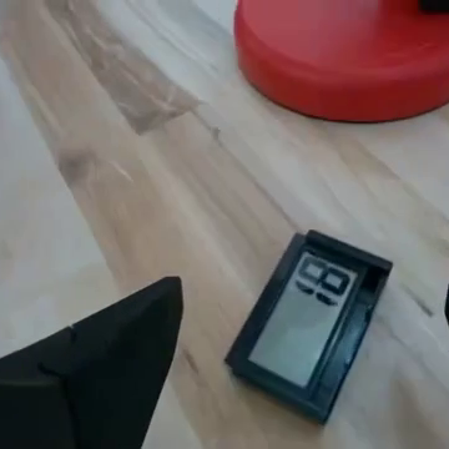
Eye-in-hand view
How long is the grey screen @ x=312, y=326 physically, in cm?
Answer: 4.5 cm
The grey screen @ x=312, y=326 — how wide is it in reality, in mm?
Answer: 22 mm
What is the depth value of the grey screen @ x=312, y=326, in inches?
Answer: 5.6 in
